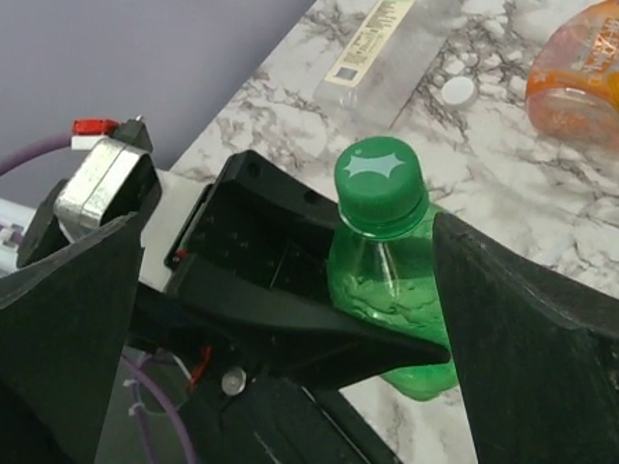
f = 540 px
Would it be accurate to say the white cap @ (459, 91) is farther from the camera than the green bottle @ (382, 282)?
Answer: Yes
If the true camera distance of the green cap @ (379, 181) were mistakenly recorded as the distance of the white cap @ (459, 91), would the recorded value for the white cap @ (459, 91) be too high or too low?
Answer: Too low
